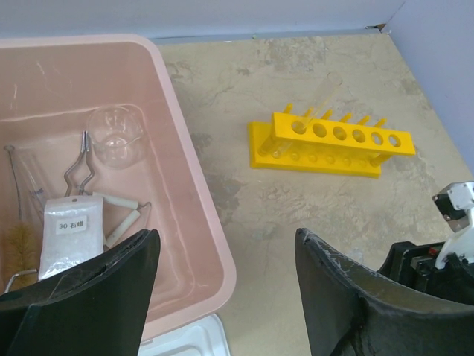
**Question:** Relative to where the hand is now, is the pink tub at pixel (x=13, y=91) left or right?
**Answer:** Left.

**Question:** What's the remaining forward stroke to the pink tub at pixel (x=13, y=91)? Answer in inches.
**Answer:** 8 inches.

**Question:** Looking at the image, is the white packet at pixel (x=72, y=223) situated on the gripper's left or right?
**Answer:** Left.

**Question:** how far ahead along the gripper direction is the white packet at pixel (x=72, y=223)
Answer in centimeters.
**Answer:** 11 centimeters.

